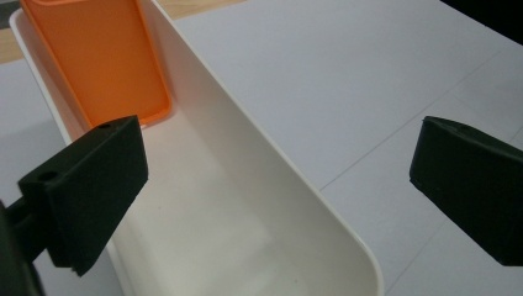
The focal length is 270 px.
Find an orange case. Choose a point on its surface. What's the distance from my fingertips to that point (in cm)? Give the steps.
Where the fingertips would meet: pixel (273, 136), depth: about 10.8 cm
Orange case: pixel (93, 33), depth: about 20.8 cm
Forward = object depth - fingertip depth = 20.8 - 10.8 = 10.0 cm
Right of the fingertips: about -13.6 cm
Down from the fingertips: about -8.5 cm
Straight-line distance = sqrt(forward^2 + right^2 + down^2) = sqrt(10.0^2 + (-13.6)^2 + (-8.5)^2) = 18.9 cm
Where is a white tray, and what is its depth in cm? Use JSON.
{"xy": [231, 231], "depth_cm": 21.3}
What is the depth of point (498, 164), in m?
0.06
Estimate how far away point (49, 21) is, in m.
0.19
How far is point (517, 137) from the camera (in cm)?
33.1
